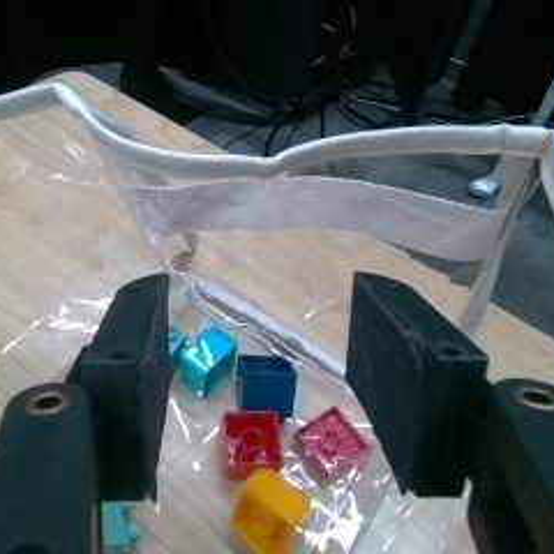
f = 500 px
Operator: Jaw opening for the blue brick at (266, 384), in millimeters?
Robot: I'd put it at 33 mm.
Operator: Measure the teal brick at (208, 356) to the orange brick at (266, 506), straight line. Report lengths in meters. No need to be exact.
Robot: approx 0.09 m
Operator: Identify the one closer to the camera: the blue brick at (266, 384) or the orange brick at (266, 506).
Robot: The orange brick.
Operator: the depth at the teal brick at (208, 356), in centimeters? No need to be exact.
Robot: 30 cm, roughly.
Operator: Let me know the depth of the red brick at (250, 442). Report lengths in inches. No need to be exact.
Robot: 11 in or so.
